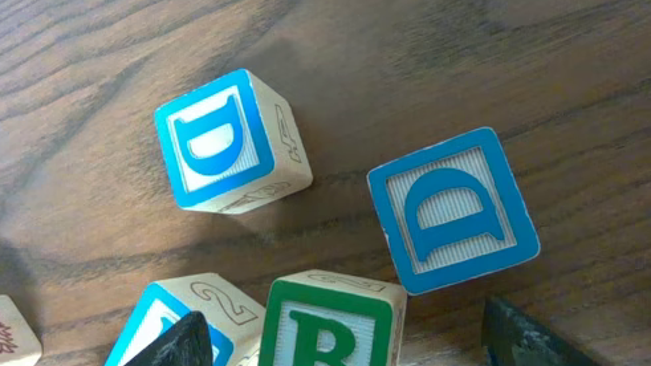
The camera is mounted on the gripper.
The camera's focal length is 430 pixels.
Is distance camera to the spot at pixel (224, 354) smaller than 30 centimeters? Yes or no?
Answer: yes
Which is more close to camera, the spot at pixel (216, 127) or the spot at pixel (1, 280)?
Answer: the spot at pixel (216, 127)
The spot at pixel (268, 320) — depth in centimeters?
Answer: 10.3 centimeters
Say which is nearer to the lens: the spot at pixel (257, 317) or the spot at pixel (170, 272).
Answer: the spot at pixel (257, 317)
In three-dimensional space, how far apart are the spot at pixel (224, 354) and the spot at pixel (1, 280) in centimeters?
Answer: 12.0 centimeters
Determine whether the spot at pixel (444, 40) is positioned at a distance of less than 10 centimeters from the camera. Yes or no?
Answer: no
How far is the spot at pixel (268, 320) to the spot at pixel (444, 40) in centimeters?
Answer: 9.4 centimeters
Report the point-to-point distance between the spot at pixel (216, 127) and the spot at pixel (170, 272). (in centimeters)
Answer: 6.1 centimeters
